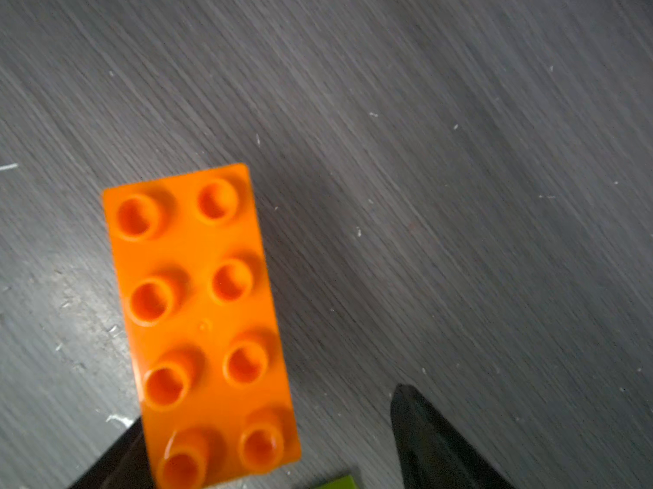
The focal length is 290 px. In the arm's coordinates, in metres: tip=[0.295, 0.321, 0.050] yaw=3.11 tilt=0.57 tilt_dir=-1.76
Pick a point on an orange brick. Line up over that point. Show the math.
Orange brick: pixel (200, 320)
Going straight down, the gripper lands at: (294, 365)
Offset right in the image ≈ -0.025 m
Offset up in the image ≈ 0.030 m
Image right, in the arm's axes = (cos(yaw), sin(yaw)) = (cos(3.11), sin(3.11)) = (-1.000, 0.032)
Image up, in the arm's axes = (-sin(yaw), cos(yaw)) = (-0.032, -1.000)
Move = offset right * image right + offset up * image up = -0.025 * (-1.000, 0.032) + 0.030 * (-0.032, -1.000) = (0.024, -0.031) m
Goal = tip + move = (0.295, 0.321) + (0.024, -0.031) = (0.319, 0.290) m
Length of the move = sqrt(0.024^2 + (-0.031)^2) = 0.039 m
Lined up to begin with (within 0.02 m)? 0.039 >= 0.02, so no
